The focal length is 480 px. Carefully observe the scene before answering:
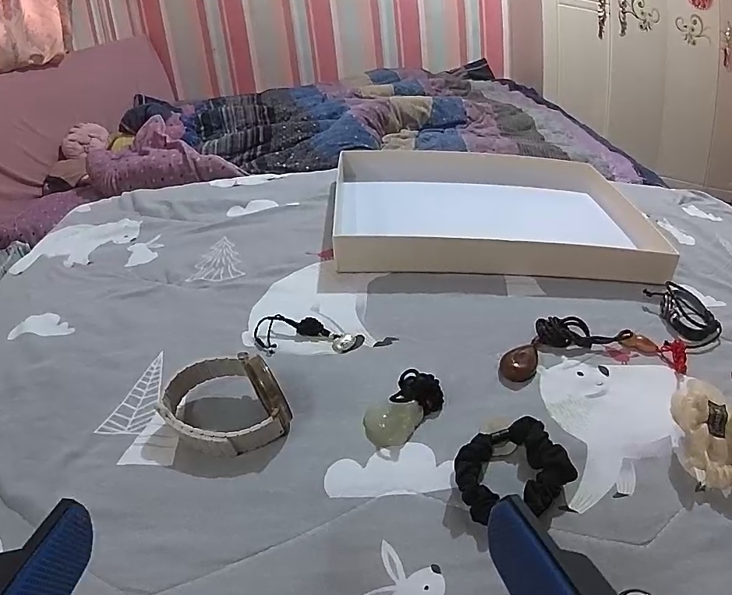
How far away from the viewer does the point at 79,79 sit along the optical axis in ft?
5.951

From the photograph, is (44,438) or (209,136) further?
(209,136)

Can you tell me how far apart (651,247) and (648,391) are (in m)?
0.208

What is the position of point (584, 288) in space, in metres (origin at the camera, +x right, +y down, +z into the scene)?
(0.191, -0.014, 0.392)

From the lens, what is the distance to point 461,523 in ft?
0.708

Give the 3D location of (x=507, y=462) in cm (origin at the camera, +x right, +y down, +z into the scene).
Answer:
(8.0, 8.7, 24.6)

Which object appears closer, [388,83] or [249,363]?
[249,363]

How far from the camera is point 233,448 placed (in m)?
0.245

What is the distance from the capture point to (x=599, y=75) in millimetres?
2222

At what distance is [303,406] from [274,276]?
153mm

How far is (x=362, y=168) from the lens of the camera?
0.581 m

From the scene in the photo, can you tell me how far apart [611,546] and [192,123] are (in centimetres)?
196.0

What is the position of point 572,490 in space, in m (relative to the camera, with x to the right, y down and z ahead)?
(0.115, 0.098, 0.229)

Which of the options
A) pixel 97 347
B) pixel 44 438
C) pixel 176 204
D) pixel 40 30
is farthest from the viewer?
pixel 40 30

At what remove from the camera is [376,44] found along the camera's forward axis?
272.8 cm

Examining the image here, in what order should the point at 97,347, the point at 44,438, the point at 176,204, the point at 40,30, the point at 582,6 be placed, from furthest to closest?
the point at 582,6
the point at 40,30
the point at 176,204
the point at 97,347
the point at 44,438

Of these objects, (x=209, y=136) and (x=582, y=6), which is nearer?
(x=209, y=136)

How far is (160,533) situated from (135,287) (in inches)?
10.04

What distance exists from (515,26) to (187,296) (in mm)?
2943

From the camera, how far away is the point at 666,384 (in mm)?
296

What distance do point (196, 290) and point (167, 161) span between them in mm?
986

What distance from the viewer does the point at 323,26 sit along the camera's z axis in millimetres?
2653

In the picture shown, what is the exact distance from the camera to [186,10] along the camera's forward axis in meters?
2.525
